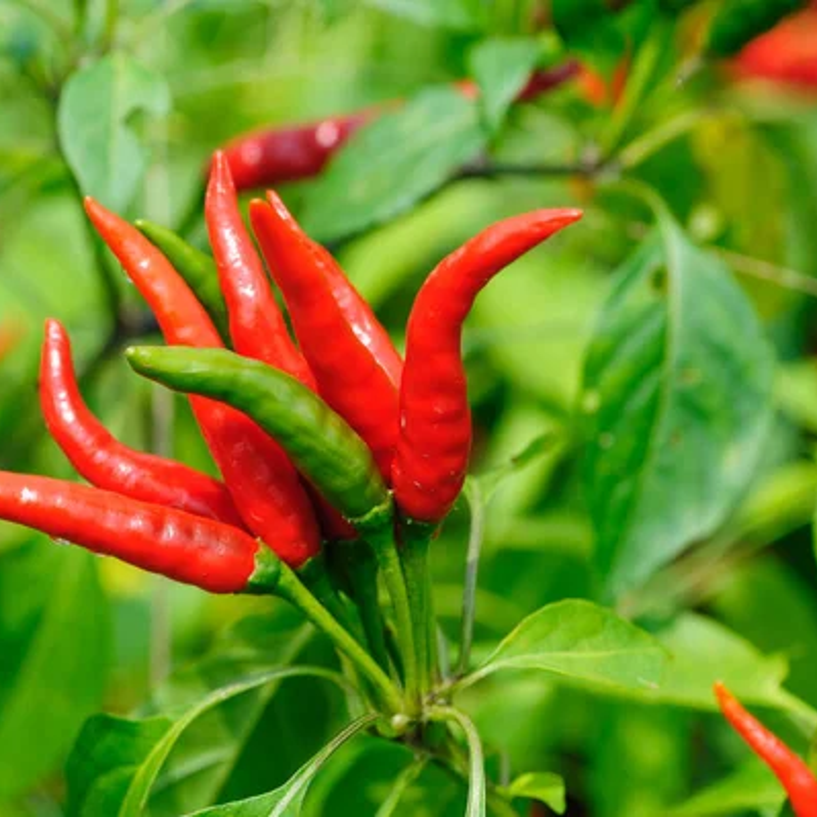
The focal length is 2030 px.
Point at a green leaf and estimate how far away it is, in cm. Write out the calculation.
Position in the image: (670, 404)
Edges: (637, 584), (678, 228)
Apparent span = √((678 - 637)² + (584 - 228)²) = 358 px
Actual span ≈ 5.2 cm
Distance from the camera = focal length × actual span / apparent span = 2030 × 5.2 / 358 = 29.5 cm
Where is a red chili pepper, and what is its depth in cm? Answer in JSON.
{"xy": [76, 519], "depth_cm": 23.3}
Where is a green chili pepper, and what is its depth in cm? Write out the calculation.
Position in the image: (277, 418)
Edges: (136, 347), (390, 500)
Apparent span = √((390 - 136)² + (500 - 347)²) = 297 px
Actual span ≈ 3.3 cm
Distance from the camera = focal length × actual span / apparent span = 2030 × 3.3 / 297 = 22.6 cm
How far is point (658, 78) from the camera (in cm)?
31.2
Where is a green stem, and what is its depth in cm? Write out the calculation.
Position in the image: (418, 611)
Edges: (414, 523), (420, 711)
Apparent span = √((420 - 414)² + (711 - 523)²) = 188 px
Actual span ≈ 2.3 cm
Distance from the camera = focal length × actual span / apparent span = 2030 × 2.3 / 188 = 24.8 cm
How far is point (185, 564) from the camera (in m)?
0.237
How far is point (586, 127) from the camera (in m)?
0.331
